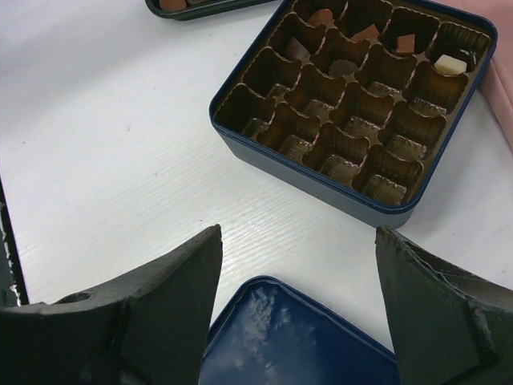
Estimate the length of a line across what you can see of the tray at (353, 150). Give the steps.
Physical size ≈ 18.2 cm
Edge pixels: (258, 36), (451, 133)
Apparent size = √((451 - 258)² + (133 - 36)²) = 216 px
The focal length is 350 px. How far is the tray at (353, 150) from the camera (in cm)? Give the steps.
Distance = focal length × physical size / apparent size = 350 × 18.2 / 216 = 29.5 cm
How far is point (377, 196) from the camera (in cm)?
29.5
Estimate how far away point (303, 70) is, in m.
0.30
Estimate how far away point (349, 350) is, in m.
0.26
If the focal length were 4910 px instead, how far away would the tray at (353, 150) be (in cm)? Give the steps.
Distance = focal length × physical size / apparent size = 4910 × 18.2 / 216 = 413.7 cm
